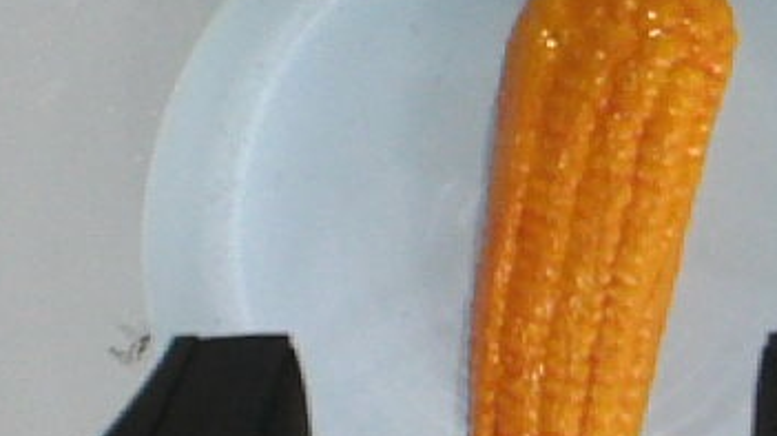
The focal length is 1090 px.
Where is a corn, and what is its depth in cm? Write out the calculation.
Location: (623, 43)
Endpoints: (487, 220), (676, 267)
Apparent size = √((676 − 487)² + (267 − 220)²) = 195 px
Actual size ≈ 3.9 cm
Depth = focal length × actual size ÷ apparent size = 1090 × 3.9 ÷ 195 = 21.8 cm
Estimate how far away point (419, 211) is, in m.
0.26
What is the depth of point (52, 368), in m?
0.28
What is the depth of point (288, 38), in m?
0.25
